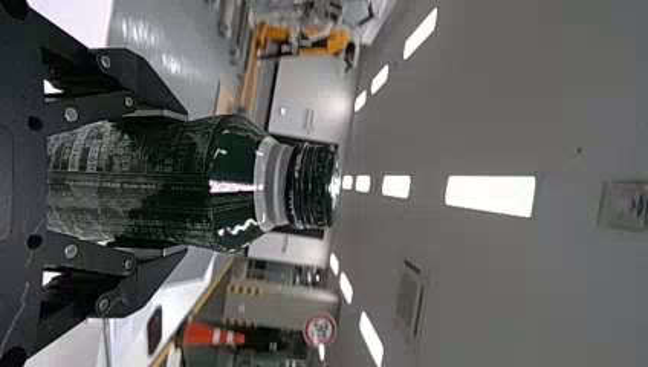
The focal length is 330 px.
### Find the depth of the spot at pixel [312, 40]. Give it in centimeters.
484.4

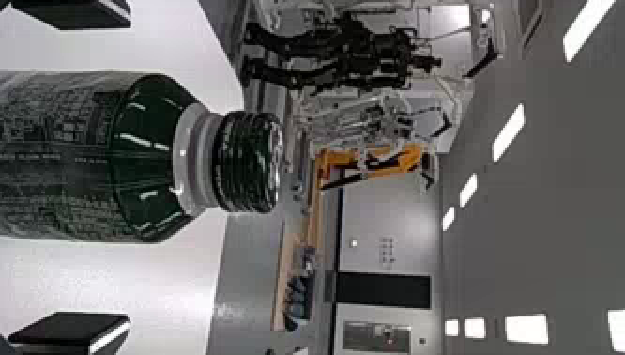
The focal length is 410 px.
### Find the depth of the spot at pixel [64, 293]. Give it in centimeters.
21.9

